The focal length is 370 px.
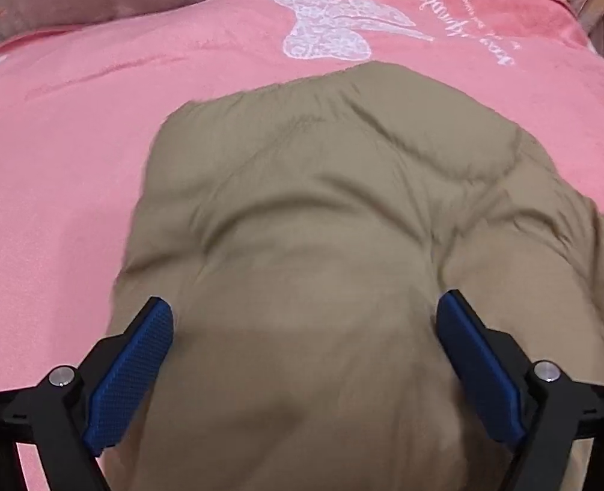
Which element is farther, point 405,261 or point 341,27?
point 341,27

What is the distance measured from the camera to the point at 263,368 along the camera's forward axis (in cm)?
10.3

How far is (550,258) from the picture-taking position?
4.73 inches

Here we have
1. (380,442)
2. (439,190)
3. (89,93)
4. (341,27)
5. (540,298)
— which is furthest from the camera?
(341,27)

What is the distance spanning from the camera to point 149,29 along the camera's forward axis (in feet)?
1.410

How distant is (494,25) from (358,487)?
68.6 cm

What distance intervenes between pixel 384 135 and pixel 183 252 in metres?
0.091

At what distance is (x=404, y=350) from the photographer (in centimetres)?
10.5

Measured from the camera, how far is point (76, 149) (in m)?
0.300

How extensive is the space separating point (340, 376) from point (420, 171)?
0.268 feet

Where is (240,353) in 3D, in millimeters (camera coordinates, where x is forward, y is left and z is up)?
(107, 18, -33)

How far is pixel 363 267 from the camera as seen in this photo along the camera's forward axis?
0.117 metres

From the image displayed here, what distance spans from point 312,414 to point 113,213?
0.227 metres

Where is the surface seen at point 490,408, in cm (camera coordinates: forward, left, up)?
(7.4, -4.5, -4.1)

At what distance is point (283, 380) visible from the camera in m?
0.100

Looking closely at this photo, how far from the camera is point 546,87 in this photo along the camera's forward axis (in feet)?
1.201

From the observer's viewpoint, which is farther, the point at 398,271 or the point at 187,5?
the point at 187,5

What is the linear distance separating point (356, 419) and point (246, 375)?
0.111 feet

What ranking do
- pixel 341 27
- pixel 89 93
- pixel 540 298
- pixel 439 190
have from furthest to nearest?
1. pixel 341 27
2. pixel 89 93
3. pixel 439 190
4. pixel 540 298

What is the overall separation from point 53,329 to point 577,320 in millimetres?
280

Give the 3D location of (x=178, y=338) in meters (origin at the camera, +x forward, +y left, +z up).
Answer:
(0.115, 0.040, -0.031)

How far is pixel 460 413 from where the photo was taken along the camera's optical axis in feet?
0.297

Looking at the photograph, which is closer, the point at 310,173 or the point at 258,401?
the point at 258,401
